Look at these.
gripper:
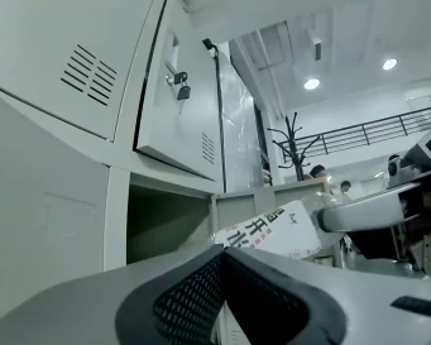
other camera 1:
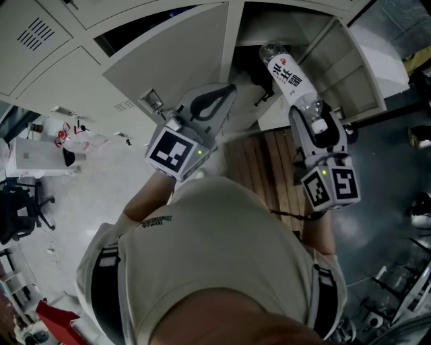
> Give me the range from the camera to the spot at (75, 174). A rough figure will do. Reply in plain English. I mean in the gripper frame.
It's about 15 cm away.
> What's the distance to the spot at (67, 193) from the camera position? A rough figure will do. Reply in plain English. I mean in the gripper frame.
Close to 14 cm.
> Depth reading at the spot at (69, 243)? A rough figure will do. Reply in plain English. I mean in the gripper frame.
Roughly 14 cm.
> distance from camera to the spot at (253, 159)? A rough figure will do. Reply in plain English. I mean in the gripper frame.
81 cm from the camera.
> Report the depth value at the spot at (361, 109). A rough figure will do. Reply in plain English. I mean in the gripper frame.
Estimated at 478 cm.
